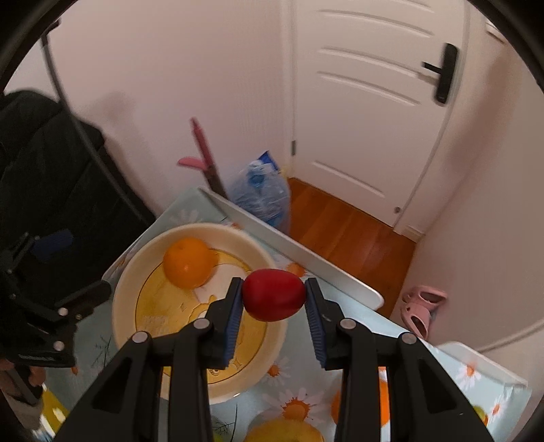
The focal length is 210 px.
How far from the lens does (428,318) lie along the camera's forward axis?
1.451 ft

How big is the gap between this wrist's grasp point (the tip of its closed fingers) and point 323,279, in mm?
109

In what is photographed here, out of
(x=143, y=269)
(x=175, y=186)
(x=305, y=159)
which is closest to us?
(x=143, y=269)

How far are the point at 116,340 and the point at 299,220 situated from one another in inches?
44.75

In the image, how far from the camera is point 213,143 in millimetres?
792

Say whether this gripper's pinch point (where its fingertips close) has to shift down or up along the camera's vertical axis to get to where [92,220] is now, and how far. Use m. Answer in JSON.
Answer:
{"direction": "up", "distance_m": 0.062}

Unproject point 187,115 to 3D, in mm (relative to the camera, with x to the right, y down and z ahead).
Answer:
(-303, -415, 621)

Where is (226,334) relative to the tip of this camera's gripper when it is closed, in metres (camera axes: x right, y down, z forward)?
(-0.019, 0.003, -0.058)

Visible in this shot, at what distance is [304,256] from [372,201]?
1.089 meters

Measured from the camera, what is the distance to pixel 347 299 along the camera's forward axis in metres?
0.210

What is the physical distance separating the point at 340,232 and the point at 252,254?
40.47 inches

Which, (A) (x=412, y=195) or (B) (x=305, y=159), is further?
(B) (x=305, y=159)

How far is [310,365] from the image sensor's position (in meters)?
0.176

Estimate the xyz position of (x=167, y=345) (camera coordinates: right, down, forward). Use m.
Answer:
(-0.041, 0.044, 0.065)

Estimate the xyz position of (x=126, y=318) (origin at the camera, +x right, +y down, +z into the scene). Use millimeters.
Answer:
(-171, 102, 185)

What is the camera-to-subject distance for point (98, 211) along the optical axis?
36.4cm

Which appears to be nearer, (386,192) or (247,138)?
(247,138)

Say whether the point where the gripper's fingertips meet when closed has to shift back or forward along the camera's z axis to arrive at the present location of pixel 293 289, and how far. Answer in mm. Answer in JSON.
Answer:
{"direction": "back", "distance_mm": 22}

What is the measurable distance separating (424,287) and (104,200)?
34.32 inches

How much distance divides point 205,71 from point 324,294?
30.82 inches

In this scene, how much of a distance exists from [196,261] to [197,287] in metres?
0.033

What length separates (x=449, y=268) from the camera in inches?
20.60

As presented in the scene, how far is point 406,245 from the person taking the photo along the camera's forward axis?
1.079m

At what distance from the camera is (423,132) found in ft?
2.131

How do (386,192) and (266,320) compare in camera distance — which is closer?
(266,320)

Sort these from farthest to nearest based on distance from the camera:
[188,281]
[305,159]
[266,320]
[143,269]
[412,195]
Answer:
[305,159], [412,195], [143,269], [188,281], [266,320]

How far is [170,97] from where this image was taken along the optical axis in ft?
1.714
